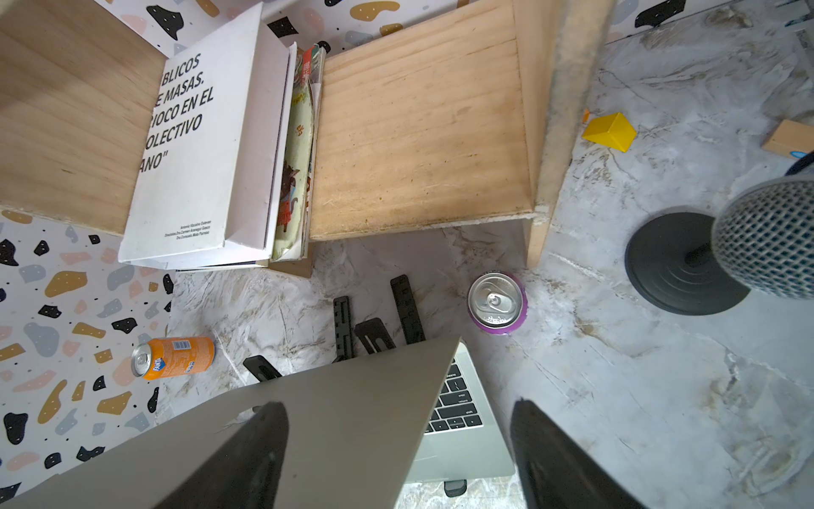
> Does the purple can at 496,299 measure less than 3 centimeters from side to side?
Nope
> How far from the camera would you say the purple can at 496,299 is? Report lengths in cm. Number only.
29.6
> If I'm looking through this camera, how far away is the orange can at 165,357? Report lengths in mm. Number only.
498
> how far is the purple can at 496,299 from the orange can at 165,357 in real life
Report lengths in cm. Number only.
56.3
